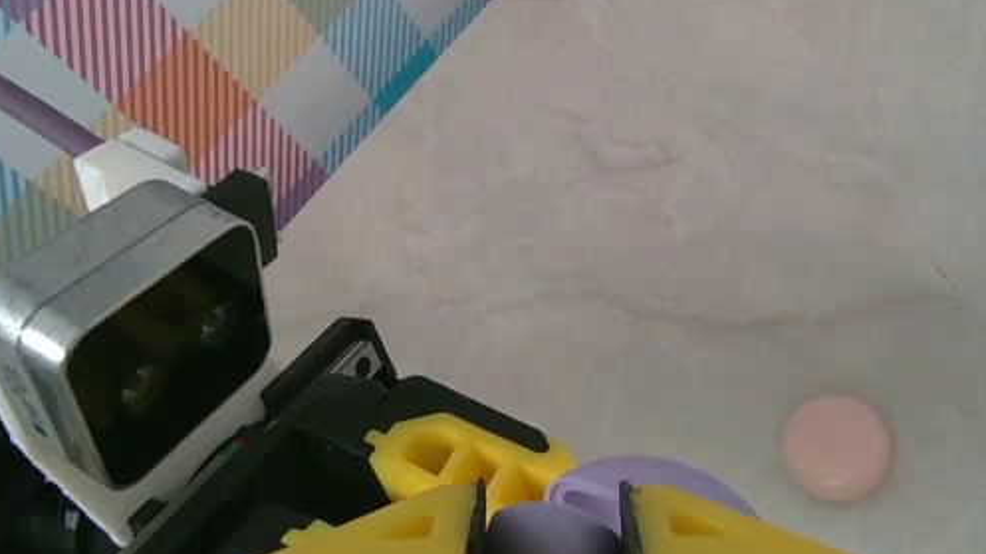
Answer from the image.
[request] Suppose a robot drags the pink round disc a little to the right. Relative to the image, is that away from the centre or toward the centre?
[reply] Away from the centre.
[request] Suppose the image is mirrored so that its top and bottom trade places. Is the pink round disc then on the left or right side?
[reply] Right.
